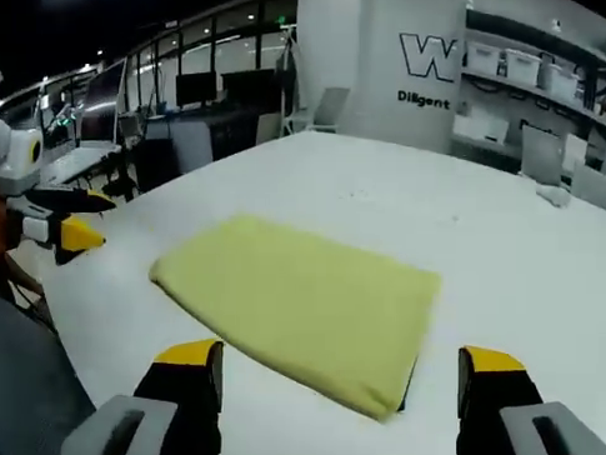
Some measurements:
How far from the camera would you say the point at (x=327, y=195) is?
571 mm.
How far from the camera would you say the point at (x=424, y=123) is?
2297 mm.
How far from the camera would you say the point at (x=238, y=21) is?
3098 mm.
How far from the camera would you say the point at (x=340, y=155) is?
844 mm.
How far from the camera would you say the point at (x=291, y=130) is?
2614 mm.
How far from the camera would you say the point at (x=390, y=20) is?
1933 mm.
